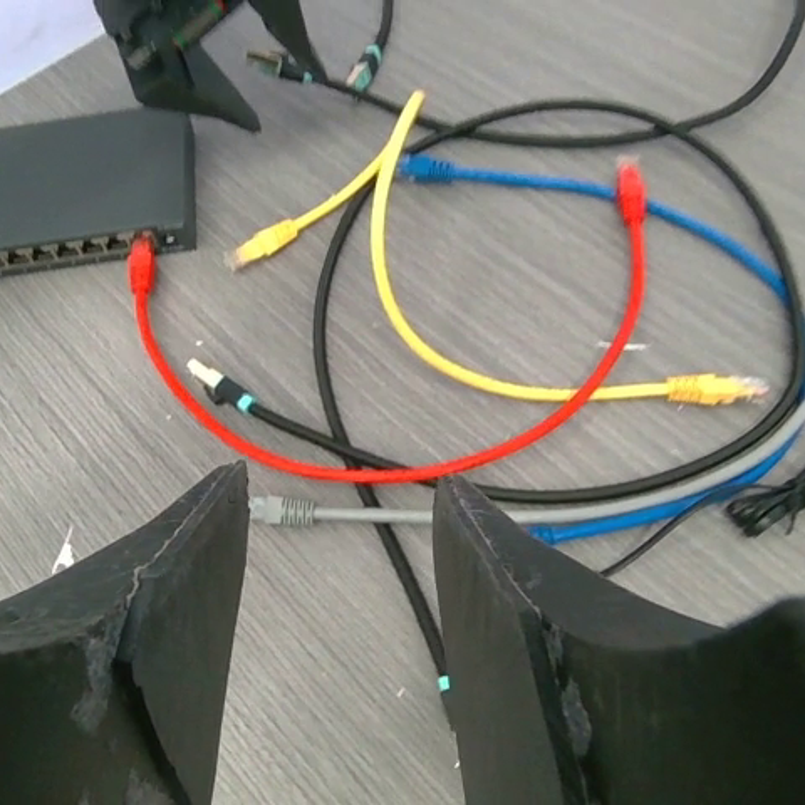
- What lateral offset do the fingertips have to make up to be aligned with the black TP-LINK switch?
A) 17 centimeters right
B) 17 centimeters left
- B
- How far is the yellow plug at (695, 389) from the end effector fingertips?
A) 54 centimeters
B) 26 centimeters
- B
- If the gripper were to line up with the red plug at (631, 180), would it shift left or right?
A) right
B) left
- A
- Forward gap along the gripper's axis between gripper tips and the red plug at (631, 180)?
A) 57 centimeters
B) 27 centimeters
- B
